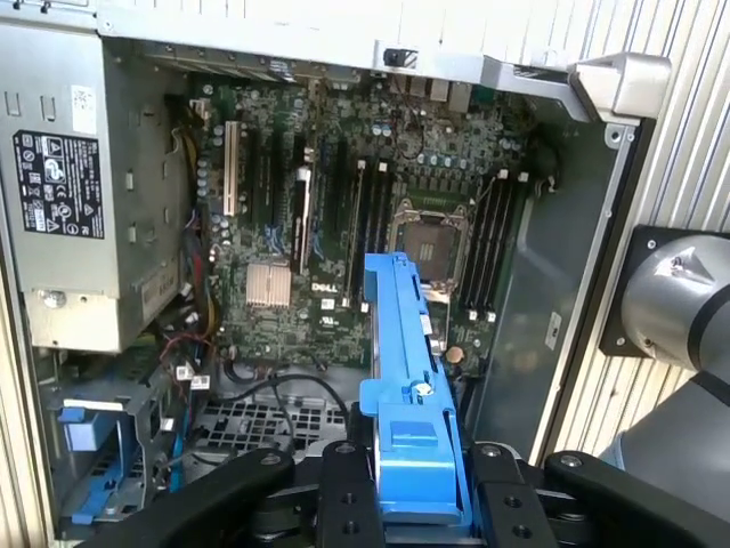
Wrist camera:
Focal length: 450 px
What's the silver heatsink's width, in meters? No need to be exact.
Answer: Around 0.05 m, I'd say.
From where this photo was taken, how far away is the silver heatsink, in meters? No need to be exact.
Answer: 0.47 m from the camera.
